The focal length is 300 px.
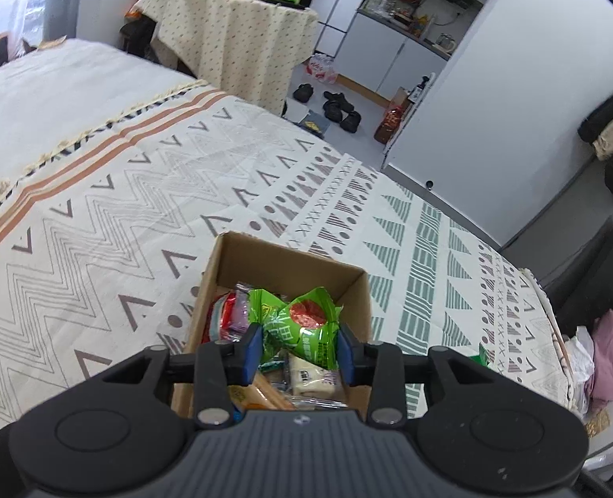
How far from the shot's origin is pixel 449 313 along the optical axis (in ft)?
1.454

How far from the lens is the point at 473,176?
4.531 feet

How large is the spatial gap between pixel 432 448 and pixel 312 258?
23.5 centimetres

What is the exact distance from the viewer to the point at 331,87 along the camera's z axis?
7.040ft

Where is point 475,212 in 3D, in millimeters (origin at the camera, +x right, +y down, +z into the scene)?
(970, -217, 1488)

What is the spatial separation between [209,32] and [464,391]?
33.18 inches

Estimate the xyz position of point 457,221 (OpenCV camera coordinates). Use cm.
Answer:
(85.8, -16.4, 151.6)

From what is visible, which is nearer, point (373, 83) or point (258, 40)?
point (258, 40)

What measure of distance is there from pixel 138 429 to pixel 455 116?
159.9 cm

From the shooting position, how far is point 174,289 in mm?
301

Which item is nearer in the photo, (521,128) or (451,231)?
(451,231)

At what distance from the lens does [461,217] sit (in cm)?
151.6

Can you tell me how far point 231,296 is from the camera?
0.918 ft

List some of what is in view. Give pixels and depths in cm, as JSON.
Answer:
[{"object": "crumpled green snack packet", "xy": [303, 323], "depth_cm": 14.2}, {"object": "open cardboard box", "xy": [240, 255], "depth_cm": 27.6}, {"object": "bed cover", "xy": [124, 201], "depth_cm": 35.0}]

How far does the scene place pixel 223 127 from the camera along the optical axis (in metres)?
0.546

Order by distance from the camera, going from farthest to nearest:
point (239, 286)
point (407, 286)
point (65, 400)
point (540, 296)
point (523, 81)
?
point (523, 81) → point (540, 296) → point (407, 286) → point (239, 286) → point (65, 400)

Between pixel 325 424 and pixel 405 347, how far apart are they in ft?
1.160

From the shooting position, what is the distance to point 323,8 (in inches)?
88.10
